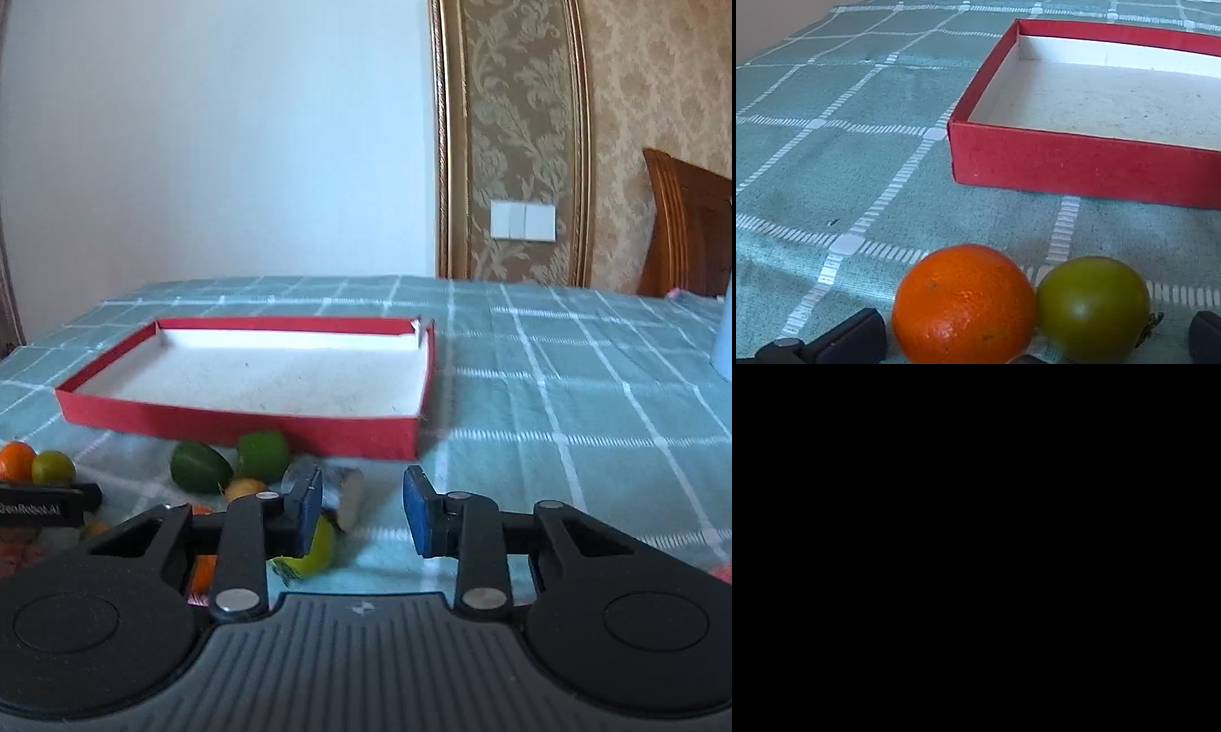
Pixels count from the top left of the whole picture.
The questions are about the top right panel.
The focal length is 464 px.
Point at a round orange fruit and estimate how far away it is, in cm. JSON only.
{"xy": [964, 314], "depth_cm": 12.1}
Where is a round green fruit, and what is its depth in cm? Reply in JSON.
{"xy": [1093, 311], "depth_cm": 12.9}
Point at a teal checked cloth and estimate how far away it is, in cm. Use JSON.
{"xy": [741, 158], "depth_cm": 24.5}
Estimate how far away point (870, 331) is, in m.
0.129
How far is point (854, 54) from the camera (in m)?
0.388
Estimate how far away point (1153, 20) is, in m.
0.496
